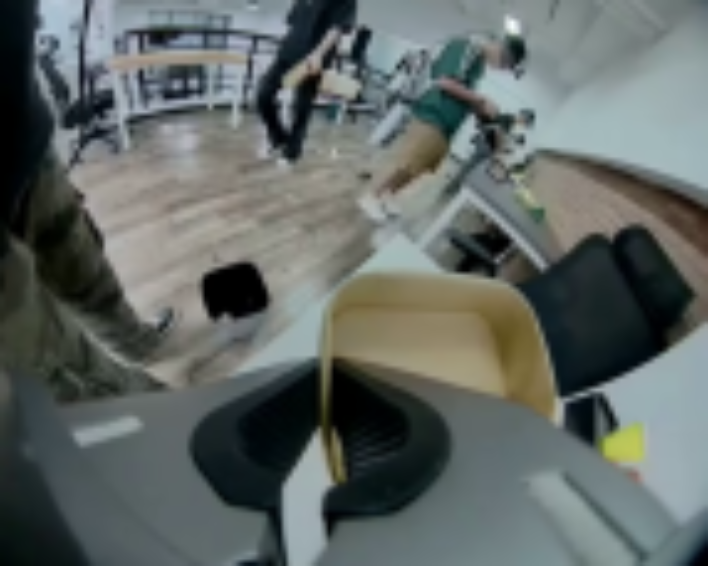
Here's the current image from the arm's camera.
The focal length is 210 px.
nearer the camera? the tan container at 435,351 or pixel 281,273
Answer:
the tan container at 435,351
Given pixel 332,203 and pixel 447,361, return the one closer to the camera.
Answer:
pixel 447,361
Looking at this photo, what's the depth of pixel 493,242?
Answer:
2083 mm
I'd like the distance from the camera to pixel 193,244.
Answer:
944 mm
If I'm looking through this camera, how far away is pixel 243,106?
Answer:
2106 mm
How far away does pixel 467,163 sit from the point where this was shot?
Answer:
2647 mm
